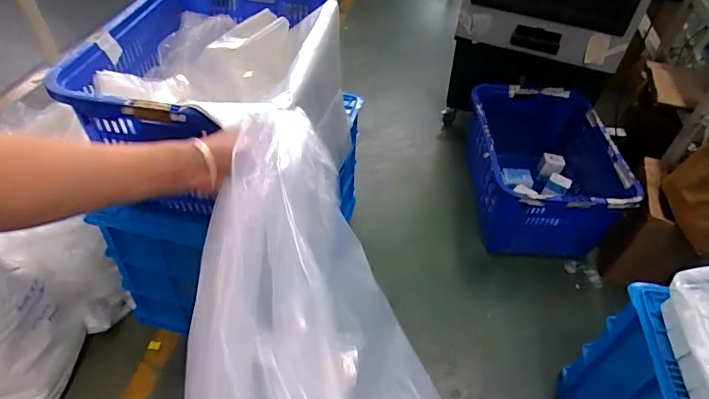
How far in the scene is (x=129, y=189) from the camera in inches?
17.84

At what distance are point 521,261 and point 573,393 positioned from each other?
0.546 metres

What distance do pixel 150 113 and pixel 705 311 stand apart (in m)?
1.153

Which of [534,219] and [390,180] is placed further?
[390,180]

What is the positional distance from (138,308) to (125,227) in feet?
1.577

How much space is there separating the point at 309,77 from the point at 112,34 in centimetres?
53.2

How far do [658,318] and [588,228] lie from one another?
0.611 m

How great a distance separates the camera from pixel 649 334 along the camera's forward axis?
101.9 centimetres

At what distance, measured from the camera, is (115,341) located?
139.2cm

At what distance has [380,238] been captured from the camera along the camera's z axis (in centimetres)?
181.1

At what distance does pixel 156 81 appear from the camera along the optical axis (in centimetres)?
124.3

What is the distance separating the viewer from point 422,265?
69.48 inches

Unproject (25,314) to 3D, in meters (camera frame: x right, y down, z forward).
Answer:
(-0.801, 0.280, 1.120)

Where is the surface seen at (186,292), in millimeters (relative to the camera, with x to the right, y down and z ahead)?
(-452, 249, 1228)

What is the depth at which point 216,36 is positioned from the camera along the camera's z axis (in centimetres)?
128.3

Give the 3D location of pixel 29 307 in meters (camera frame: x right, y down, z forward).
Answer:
(-0.792, 0.263, 1.123)

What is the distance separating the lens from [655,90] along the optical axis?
67.12 inches

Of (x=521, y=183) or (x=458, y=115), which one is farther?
(x=458, y=115)

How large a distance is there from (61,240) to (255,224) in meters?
0.928

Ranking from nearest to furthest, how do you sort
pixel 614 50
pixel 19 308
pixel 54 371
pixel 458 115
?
1. pixel 19 308
2. pixel 54 371
3. pixel 614 50
4. pixel 458 115

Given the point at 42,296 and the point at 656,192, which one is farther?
the point at 656,192

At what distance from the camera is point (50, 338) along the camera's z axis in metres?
1.197

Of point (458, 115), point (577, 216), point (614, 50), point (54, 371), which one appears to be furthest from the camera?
point (458, 115)
